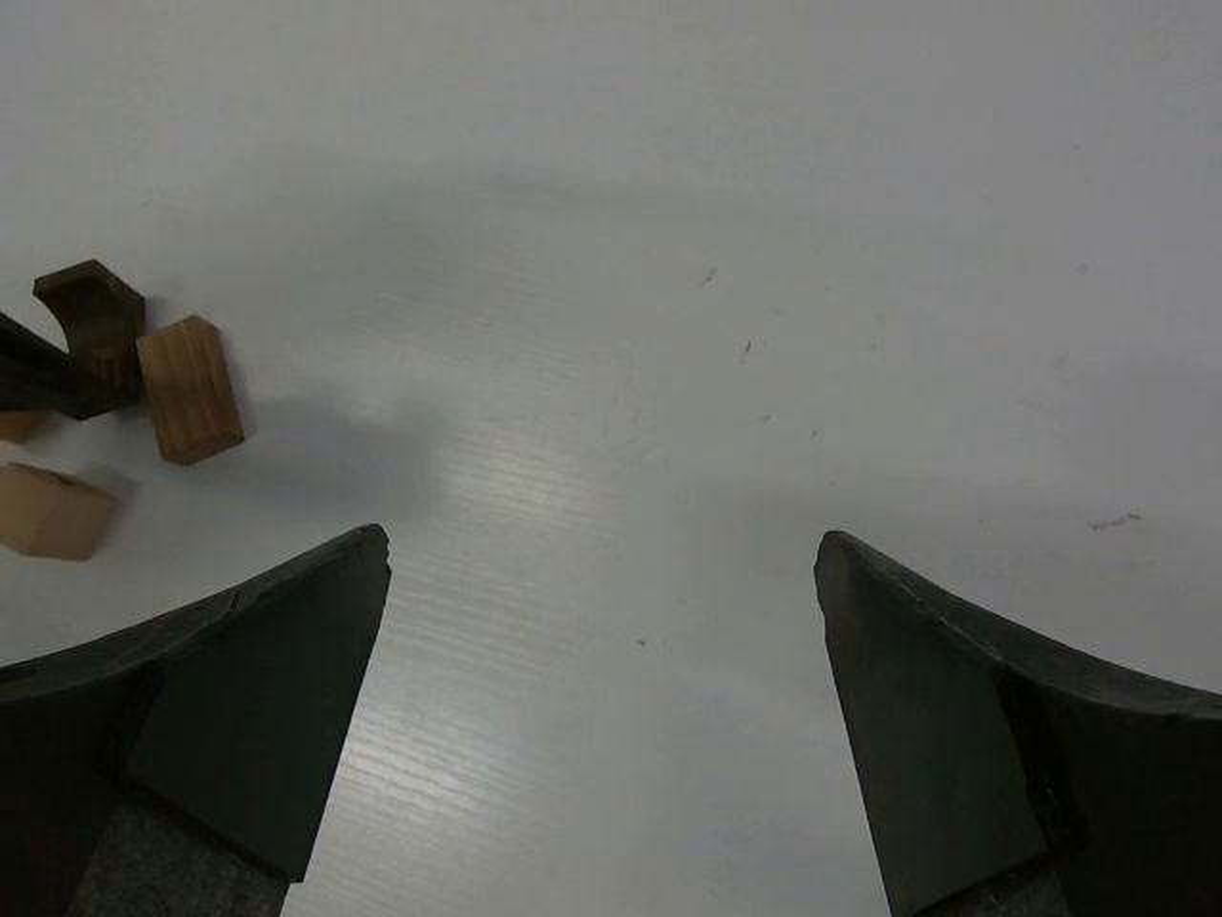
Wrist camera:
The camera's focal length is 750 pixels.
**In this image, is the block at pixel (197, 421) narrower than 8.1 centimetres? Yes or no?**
yes

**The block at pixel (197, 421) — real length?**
6.1 centimetres

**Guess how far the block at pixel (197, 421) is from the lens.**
31.1 centimetres

